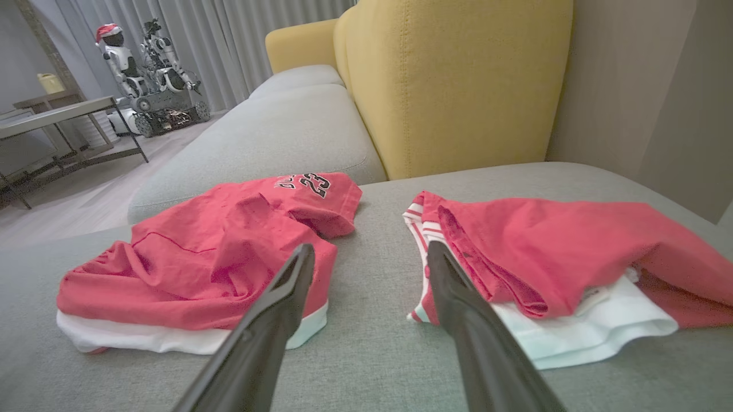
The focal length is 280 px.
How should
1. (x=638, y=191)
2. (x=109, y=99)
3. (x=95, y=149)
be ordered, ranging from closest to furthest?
(x=638, y=191)
(x=109, y=99)
(x=95, y=149)

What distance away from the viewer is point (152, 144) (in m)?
2.47

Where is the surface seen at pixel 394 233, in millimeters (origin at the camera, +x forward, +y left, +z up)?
(289, -28, -5)

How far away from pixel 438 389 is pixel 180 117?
348.0 cm

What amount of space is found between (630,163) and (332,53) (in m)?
2.54

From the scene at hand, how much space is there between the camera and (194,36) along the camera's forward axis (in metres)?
2.96

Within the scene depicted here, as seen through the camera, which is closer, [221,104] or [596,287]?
[596,287]

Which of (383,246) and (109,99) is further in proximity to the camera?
(109,99)

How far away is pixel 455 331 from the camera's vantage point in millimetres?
81

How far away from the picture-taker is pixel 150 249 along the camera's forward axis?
9.31 inches

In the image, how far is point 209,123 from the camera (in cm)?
287.3

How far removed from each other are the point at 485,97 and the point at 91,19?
4.20 meters

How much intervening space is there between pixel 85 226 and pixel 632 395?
187.4 centimetres

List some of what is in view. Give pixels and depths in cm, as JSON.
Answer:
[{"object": "yellow back cushion", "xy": [458, 80], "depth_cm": 44.7}, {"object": "table", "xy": [56, 114], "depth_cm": 151.1}]

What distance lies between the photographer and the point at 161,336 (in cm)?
20.7

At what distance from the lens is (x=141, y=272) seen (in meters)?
0.23

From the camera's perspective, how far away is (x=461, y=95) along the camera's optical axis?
1.511ft

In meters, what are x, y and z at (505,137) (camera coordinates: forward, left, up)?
(0.512, -0.251, 0.166)
